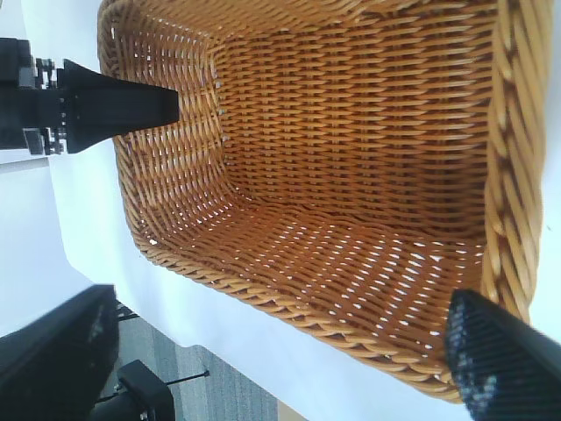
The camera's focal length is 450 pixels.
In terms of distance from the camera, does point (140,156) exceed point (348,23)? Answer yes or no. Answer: yes
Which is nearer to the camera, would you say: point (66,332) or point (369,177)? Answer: point (66,332)
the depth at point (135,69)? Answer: 321 mm
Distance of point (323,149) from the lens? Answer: 301 mm
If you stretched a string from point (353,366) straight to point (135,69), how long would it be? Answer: 262 mm
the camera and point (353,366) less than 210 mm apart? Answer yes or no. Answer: no
